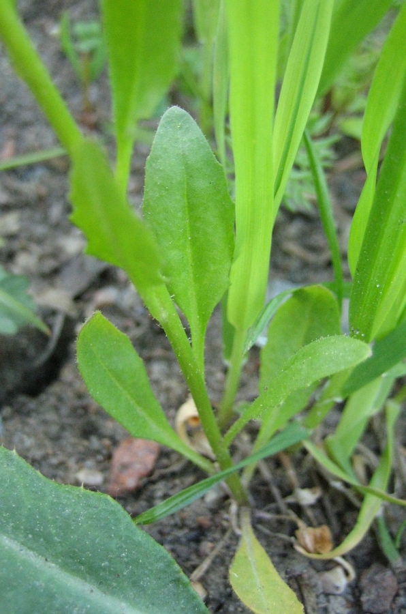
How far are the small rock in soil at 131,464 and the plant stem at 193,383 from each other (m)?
0.026 meters
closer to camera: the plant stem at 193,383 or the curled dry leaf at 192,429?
the plant stem
